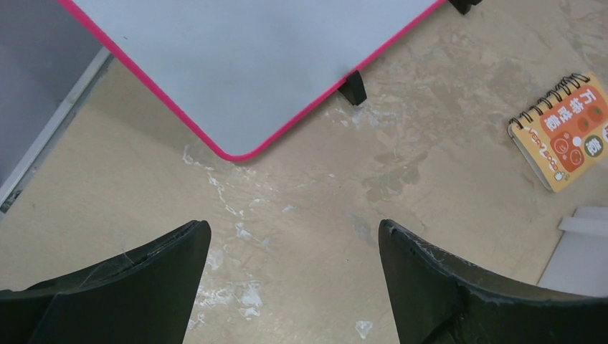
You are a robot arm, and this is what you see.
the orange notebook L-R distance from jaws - right: 10.0 inches
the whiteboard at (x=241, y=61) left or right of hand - left
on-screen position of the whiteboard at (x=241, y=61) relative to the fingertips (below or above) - above
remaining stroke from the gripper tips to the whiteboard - 5.1 inches
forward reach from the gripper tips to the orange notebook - 6.0 inches
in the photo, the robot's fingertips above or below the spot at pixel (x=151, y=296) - above
